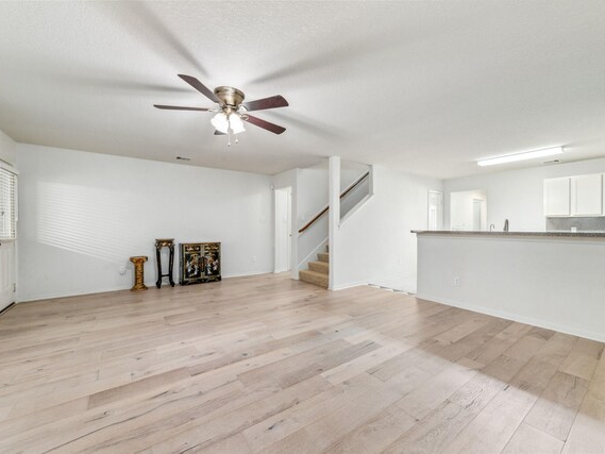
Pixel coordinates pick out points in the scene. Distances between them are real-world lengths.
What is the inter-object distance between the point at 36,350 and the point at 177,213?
311 centimetres

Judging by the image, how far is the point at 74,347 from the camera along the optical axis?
8.62 ft

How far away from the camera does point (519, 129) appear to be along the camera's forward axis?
3.10 metres

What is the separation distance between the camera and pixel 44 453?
4.61ft

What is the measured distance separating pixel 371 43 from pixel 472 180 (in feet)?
19.4

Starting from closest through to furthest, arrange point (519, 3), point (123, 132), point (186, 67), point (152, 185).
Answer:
1. point (519, 3)
2. point (186, 67)
3. point (123, 132)
4. point (152, 185)

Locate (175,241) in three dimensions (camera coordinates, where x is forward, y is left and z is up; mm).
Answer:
(5329, 2529, -301)

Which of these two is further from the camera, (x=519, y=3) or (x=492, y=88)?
(x=492, y=88)

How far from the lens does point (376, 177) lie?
17.3 ft

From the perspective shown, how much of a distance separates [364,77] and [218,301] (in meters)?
3.55

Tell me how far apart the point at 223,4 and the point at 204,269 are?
4.68m

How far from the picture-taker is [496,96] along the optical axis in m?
2.30

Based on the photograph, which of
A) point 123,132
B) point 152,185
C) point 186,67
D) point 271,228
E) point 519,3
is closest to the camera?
point 519,3

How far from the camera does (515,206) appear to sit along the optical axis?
212 inches

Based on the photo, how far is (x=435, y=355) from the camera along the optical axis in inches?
88.9

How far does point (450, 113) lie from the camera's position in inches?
106

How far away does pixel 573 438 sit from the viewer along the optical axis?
134 centimetres

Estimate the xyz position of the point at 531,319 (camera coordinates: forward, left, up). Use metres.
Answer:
(2.93, -2.73, -1.10)

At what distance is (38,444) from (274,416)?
4.11 ft

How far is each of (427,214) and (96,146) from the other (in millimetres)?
6773

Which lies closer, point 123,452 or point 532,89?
point 123,452

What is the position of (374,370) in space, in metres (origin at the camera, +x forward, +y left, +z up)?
(2.06, -0.59, -1.16)

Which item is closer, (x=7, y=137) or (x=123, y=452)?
(x=123, y=452)
